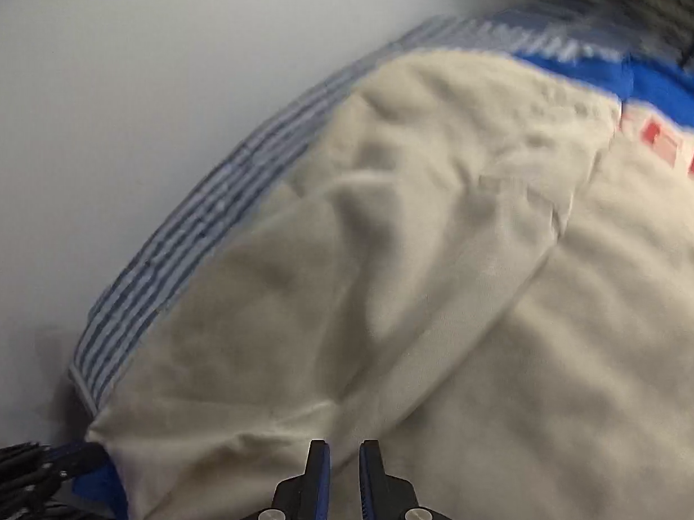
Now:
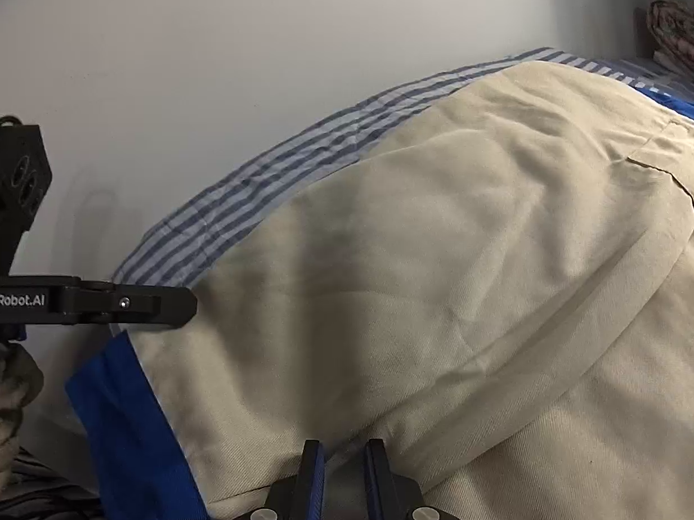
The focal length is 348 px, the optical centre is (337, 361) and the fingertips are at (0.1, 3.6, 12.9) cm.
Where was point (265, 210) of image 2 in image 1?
[163, 292]
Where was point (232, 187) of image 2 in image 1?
[139, 269]
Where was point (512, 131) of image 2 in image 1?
[349, 180]
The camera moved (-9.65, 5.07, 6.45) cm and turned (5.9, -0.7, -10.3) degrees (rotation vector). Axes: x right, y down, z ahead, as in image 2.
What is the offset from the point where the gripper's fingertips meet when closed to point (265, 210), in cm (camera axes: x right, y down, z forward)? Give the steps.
Same point in image 1: (163, 292)
Lens distortion: significant, but it mostly cancels in the depth
Corrected for the turn = (163, 292) rotated by (-5.9, 0.7, 10.3) degrees = (183, 300)
Parallax in y = 300 − 210 = 90 px
Pixels from centre = 300 − 361 = -61 px
Depth = (focal length × move down − pixels from centre × move ahead) / parallax = (348 × 5.07 − (-61) × 6.45) / 90 = (1764.36 − (-393.45)) / 90 = 2157.81 / 90 = 24.0 cm
Right of the camera ≈ -5.4 cm
Down from the camera ≈ -11.4 cm
From the fingertips = (right, down, depth) − fingertips = (-5.4, -11.4, 24.0) − (0.1, 3.6, 12.9) = (-5.5, -15.0, 11.1) cm
Would closing now pinch that exact spot? no
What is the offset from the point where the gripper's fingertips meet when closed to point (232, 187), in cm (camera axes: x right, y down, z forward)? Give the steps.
Same point in image 1: (139, 269)
Lens distortion: significant, but it mostly cancels in the depth
Corrected for the turn = (139, 269) rotated by (-5.9, 0.7, 10.3) degrees = (165, 275)
Parallax in y = 275 − 187 = 88 px
Pixels from centre = 275 − 361 = -86 px
Depth = (focal length × move down − pixels from centre × move ahead) / parallax = (348 × 5.07 − (-86) × 6.45) / 88 = (1764.36 − (-554.7)) / 88 = 2319.06 / 88 = 26.4 cm
Right of the camera ≈ -9.1 cm
Down from the camera ≈ -15.1 cm
From the fingertips = (right, down, depth) − fingertips = (-9.1, -15.1, 26.4) − (0.1, 3.6, 12.9) = (-9.2, -18.7, 13.5) cm
Would closing now pinch that exact spot? no
